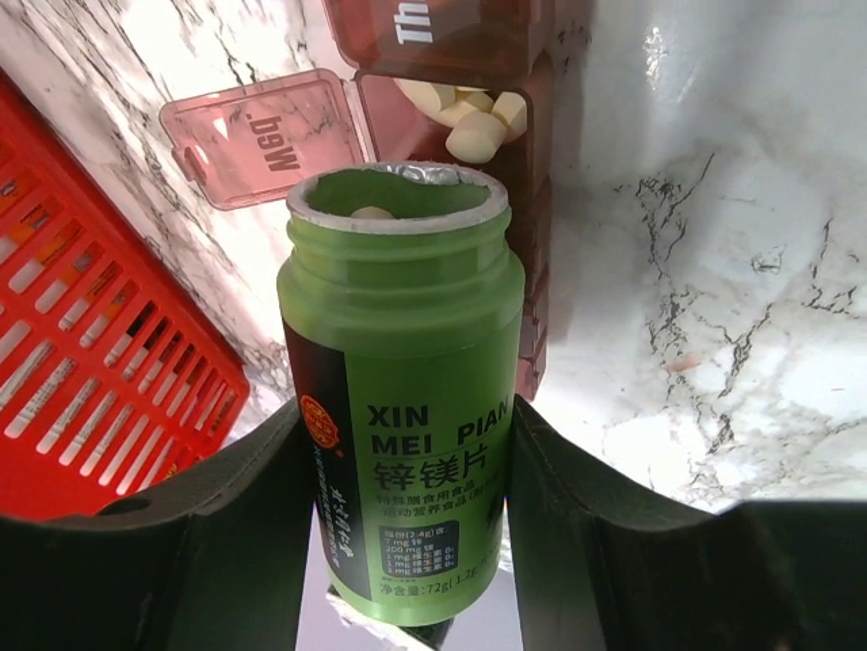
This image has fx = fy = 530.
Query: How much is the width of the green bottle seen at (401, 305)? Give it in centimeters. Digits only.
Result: 4.3
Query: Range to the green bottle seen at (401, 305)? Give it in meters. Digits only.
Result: 0.088
